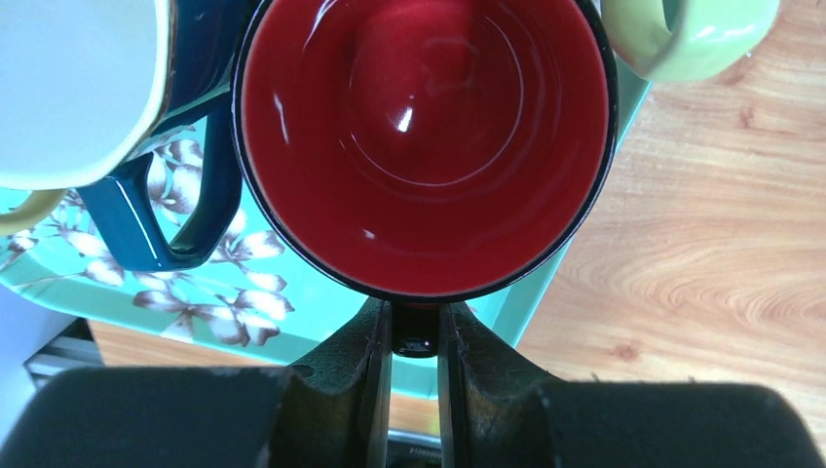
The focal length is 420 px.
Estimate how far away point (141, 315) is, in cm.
25.5
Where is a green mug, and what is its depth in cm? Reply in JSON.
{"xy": [696, 34], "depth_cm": 7.1}
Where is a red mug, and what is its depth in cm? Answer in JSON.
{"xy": [423, 146], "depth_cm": 12.2}
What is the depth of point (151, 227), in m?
0.102
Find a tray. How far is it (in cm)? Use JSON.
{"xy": [209, 292], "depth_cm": 25.2}
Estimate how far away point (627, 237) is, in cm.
21.0
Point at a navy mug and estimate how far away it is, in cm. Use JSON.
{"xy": [225, 180], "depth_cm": 13.1}
